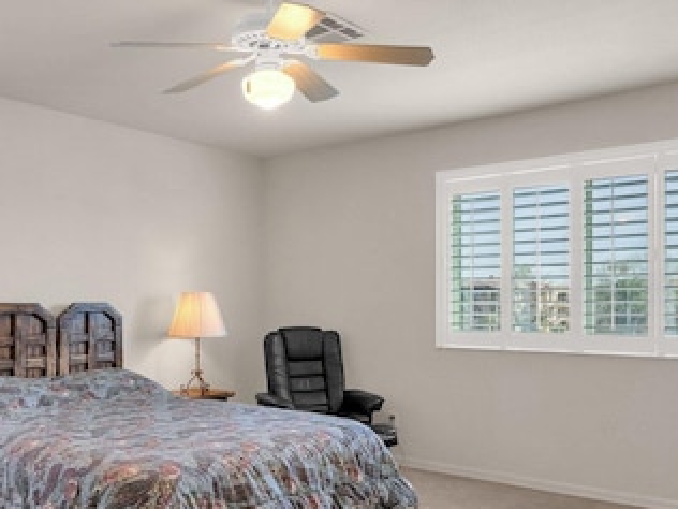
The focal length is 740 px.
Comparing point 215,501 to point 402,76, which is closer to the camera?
point 215,501

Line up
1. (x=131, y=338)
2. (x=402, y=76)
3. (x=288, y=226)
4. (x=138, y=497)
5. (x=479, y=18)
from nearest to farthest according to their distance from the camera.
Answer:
(x=138, y=497)
(x=479, y=18)
(x=402, y=76)
(x=131, y=338)
(x=288, y=226)

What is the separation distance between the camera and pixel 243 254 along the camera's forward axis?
21.8ft

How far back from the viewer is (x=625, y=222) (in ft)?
16.7

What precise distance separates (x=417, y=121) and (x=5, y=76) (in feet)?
9.40

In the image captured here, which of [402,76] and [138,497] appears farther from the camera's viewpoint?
[402,76]

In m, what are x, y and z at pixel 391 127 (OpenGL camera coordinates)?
(0.37, 0.94, -5.81)

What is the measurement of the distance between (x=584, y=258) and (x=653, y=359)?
0.78m

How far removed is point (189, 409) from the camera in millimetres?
4336

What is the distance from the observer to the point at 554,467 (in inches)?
206

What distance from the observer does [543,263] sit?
5.41 meters

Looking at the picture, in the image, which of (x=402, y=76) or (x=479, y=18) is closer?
(x=479, y=18)

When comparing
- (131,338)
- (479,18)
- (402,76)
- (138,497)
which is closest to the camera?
(138,497)

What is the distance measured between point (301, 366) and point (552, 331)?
72.2 inches

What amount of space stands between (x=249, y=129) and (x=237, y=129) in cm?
10

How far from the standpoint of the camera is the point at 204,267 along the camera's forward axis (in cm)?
621

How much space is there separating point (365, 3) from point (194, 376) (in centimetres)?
353

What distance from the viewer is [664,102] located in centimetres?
497

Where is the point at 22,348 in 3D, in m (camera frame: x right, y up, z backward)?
(-2.08, -0.62, -4.61)

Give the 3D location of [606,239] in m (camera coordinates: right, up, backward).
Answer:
(1.71, 0.08, -5.14)

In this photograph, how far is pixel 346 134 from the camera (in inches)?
236

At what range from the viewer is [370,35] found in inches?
152

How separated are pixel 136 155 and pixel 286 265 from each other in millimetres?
1724
